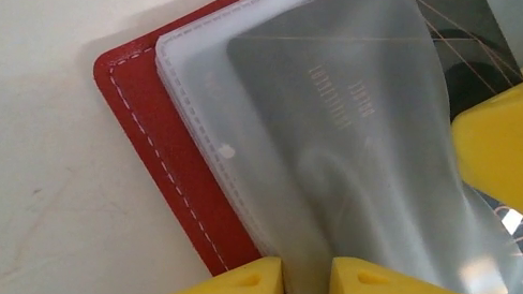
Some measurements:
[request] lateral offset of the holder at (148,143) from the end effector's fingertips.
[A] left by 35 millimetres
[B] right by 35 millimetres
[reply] [A]
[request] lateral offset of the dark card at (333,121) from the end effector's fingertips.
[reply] right by 5 millimetres
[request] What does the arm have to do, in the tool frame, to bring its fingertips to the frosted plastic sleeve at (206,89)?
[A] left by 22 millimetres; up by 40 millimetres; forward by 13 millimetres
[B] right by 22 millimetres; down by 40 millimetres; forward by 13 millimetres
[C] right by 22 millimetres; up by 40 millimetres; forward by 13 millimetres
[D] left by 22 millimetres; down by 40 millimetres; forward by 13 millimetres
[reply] [A]
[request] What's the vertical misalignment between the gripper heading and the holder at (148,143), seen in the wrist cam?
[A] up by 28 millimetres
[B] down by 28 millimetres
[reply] [A]
